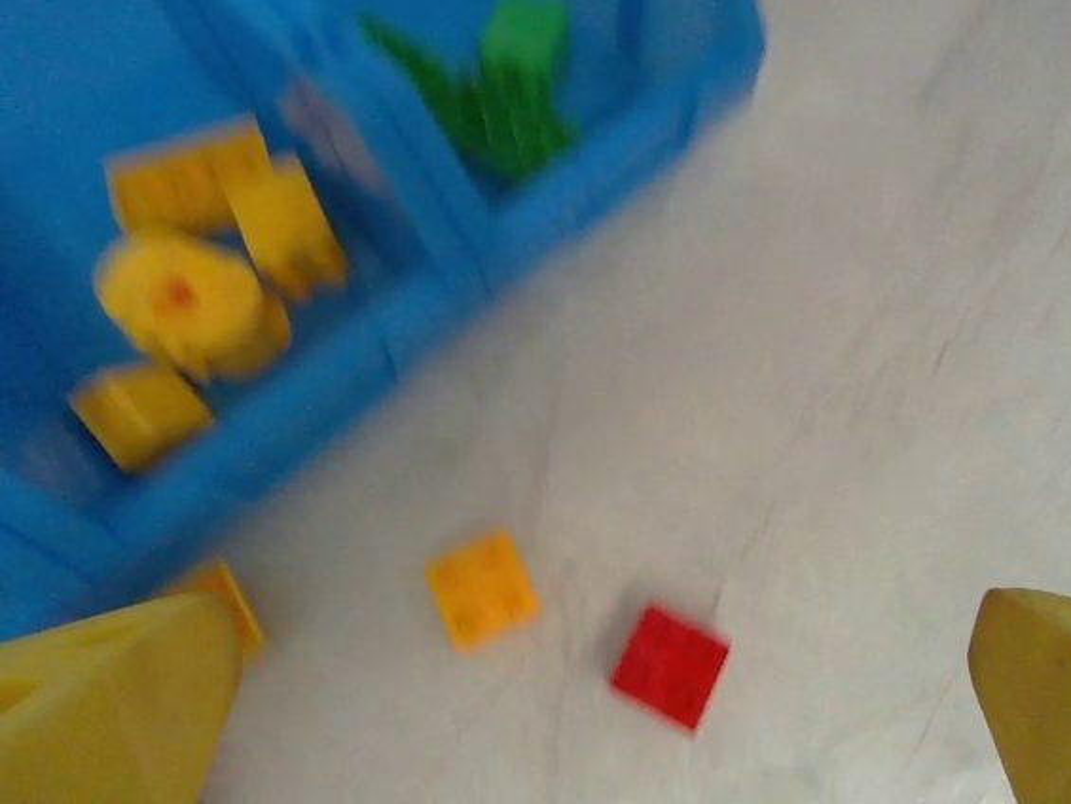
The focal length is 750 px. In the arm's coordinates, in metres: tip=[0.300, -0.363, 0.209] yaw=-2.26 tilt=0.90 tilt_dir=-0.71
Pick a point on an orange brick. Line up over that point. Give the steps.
Orange brick: at (478, 588)
Where the gripper would land: (583, 678)
Offset right in the image ~ -0.036 m
Offset up in the image ~ 0.028 m
Image right, in the arm's axes = (cos(yaw), sin(yaw)) = (cos(-2.26), sin(-2.26)) = (-0.636, -0.772)
Image up, in the arm's axes = (-sin(yaw), cos(yaw)) = (0.772, -0.636)
Move = offset right * image right + offset up * image up = -0.036 * (-0.636, -0.772) + 0.028 * (0.772, -0.636) = (0.045, 0.010) m
New position = tip + move = (0.300, -0.363) + (0.045, 0.010) = (0.345, -0.353) m
Length of the move = sqrt(0.045**2 + 0.010**2) = 0.046 m
Lined up before moving (within 0.02 m)? 0.046 >= 0.02, so no
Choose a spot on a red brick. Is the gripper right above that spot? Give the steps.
Red brick: at (668, 666)
Where the gripper would land: (583, 678)
Offset right in the image ~ 0.028 m
Offset up in the image ~ 0.002 m
Image right, in the arm's axes = (cos(yaw), sin(yaw)) = (cos(-2.26), sin(-2.26)) = (-0.636, -0.772)
Image up, in the arm's axes = (-sin(yaw), cos(yaw)) = (0.772, -0.636)
Move = offset right * image right + offset up * image up = 0.028 * (-0.636, -0.772) + 0.002 * (0.772, -0.636) = (-0.016, -0.023) m
New position = tip + move = (0.300, -0.363) + (-0.016, -0.023) = (0.284, -0.386) m
Length of the move = sqrt((-0.016)**2 + (-0.023)**2) = 0.028 m
Lined up (within 0.02 m)? 0.028 >= 0.02, so no
